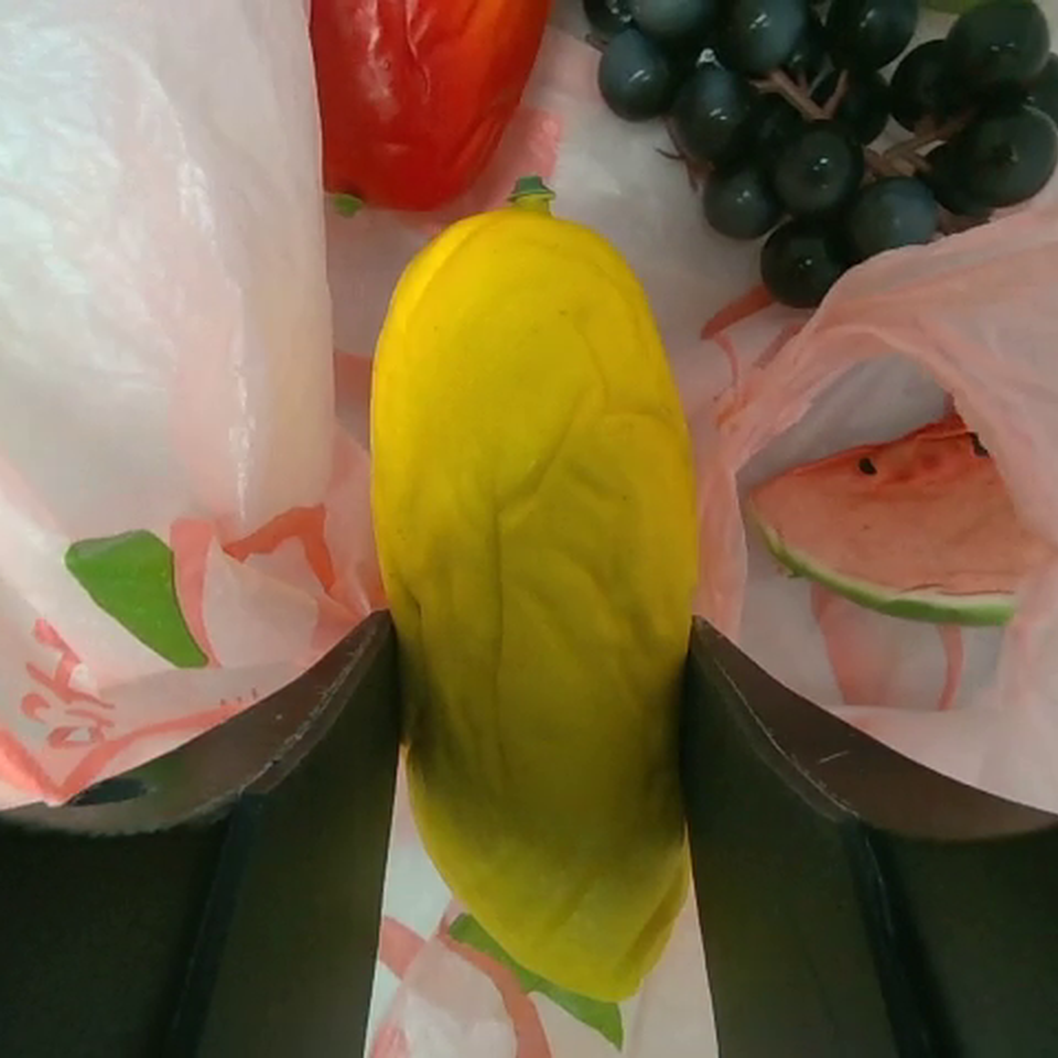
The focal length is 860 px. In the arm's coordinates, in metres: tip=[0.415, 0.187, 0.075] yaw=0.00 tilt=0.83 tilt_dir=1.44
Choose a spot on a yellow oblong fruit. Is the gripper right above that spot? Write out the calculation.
Yellow oblong fruit: pixel (534, 552)
Where the gripper would land: (524, 615)
Error right in the image ≈ -0.003 m
Error up in the image ≈ 0.014 m
Image right, in the arm's axes = (cos(yaw), sin(yaw)) = (cos(0.00), sin(0.00)) = (1.000, 0.000)
Image up, in the arm's axes = (-sin(yaw), cos(yaw)) = (0.000, 1.000)
Move = error right * image right + error up * image up = -0.003 * (1.000, 0.000) + 0.014 * (0.000, 1.000) = (-0.003, 0.014) m
New position = tip + move = (0.415, 0.187) + (-0.003, 0.014) = (0.412, 0.201) m
Distance to move = sqrt((-0.003)^2 + 0.014^2) = 0.014 m
Lined up (within 0.02 m)? 0.014 < 0.02, so yes
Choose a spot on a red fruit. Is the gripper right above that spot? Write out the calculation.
Red fruit: pixel (417, 89)
Where the gripper would land: (524, 615)
Error right in the image ≈ -0.017 m
Error up in the image ≈ 0.099 m
Image right, in the arm's axes = (cos(yaw), sin(yaw)) = (cos(0.00), sin(0.00)) = (1.000, 0.000)
Image up, in the arm's axes = (-sin(yaw), cos(yaw)) = (0.000, 1.000)
Move = error right * image right + error up * image up = -0.017 * (1.000, 0.000) + 0.099 * (0.000, 1.000) = (-0.017, 0.099) m
New position = tip + move = (0.415, 0.187) + (-0.017, 0.099) = (0.398, 0.286) m
Distance to move = sqrt((-0.017)^2 + 0.099^2) = 0.100 m
Lined up (within 0.02 m)? 0.100 >= 0.02, so no
